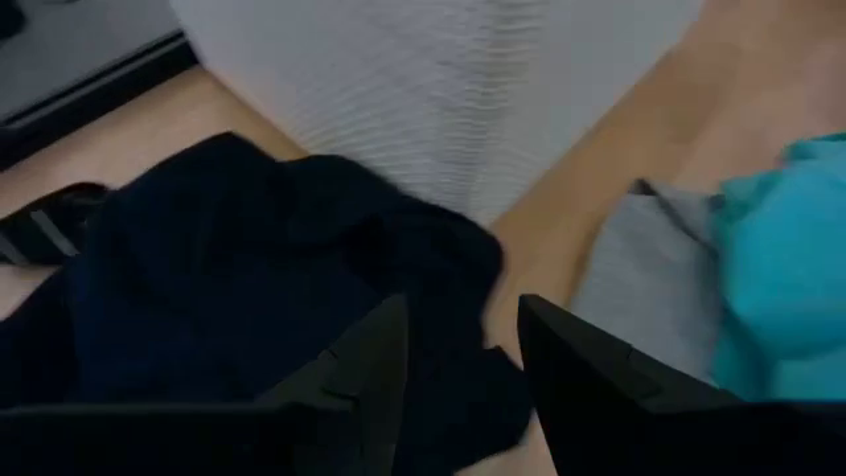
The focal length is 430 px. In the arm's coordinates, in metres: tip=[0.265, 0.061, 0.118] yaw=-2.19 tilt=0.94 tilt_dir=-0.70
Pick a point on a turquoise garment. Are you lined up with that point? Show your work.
Turquoise garment: at (780, 218)
Where the gripper would land if lowered vertically: (427, 403)
Gap right in the image ≈ 0.184 m
Gap up in the image ≈ 0.090 m
Image right, in the arm's axes = (cos(yaw), sin(yaw)) = (cos(-2.19), sin(-2.19)) = (-0.580, -0.814)
Image up, in the arm's axes = (-sin(yaw), cos(yaw)) = (0.814, -0.580)
Move = gap right · image right + gap up · image up = 0.184 · (-0.580, -0.814) + 0.090 · (0.814, -0.580) = (-0.033, -0.202) m
Goal = tip + move = (0.265, 0.061) + (-0.033, -0.202) = (0.232, -0.141) m
Length of the move = √((-0.033)² + (-0.202)²) = 0.205 m
Lined up (within 0.02 m)? 0.205 ≥ 0.02, so no
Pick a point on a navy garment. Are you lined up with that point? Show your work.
Navy garment: at (247, 250)
Where the gripper would land if lowered vertically: (427, 403)
Gap right in the image ≈ -0.084 m
Gap up in the image ≈ 0.057 m
Image right, in the arm's axes = (cos(yaw), sin(yaw)) = (cos(-2.19), sin(-2.19)) = (-0.580, -0.814)
Image up, in the arm's axes = (-sin(yaw), cos(yaw)) = (0.814, -0.580)
Move = gap right · image right + gap up · image up = -0.084 · (-0.580, -0.814) + 0.057 · (0.814, -0.580) = (0.095, 0.035) m
Goal = tip + move = (0.265, 0.061) + (0.095, 0.035) = (0.360, 0.096) m
Length of the move = √(0.095² + 0.035²) = 0.101 m
Lined up (within 0.02 m)? 0.101 ≥ 0.02, so no
